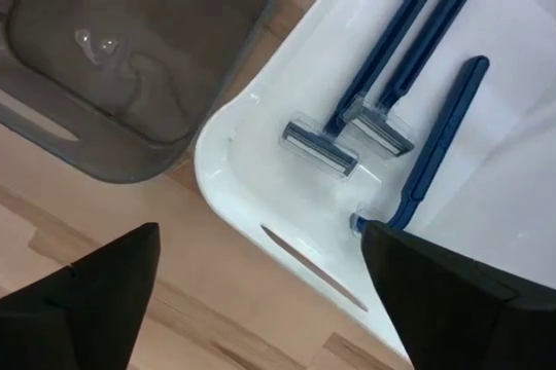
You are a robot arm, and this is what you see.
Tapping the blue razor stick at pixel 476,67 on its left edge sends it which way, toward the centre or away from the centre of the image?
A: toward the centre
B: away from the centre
B
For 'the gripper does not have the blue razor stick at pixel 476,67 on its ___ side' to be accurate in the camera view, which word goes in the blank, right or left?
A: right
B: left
B
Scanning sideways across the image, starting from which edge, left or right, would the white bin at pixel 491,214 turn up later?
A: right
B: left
B
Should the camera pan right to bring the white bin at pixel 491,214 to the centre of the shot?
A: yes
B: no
A
